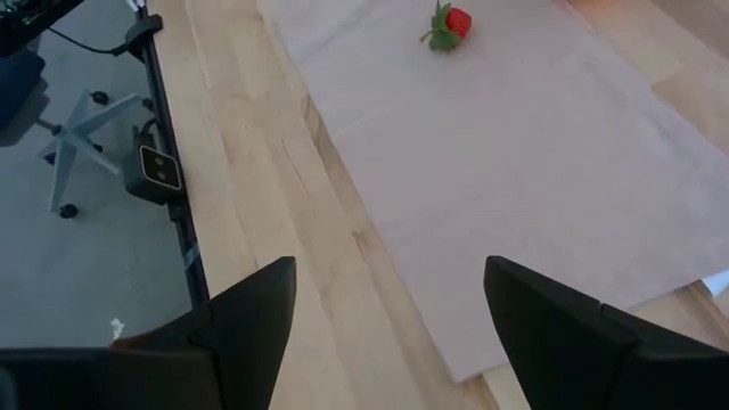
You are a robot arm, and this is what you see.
how far do the fingers have to go forward to get to the fruit at (449, 22)
In m, please.
0.255 m
Estimate the sideways and vertical offset of the fruit at (449, 22) from the gripper's line of sight. In m, please.
right 0.064 m, then up 0.094 m
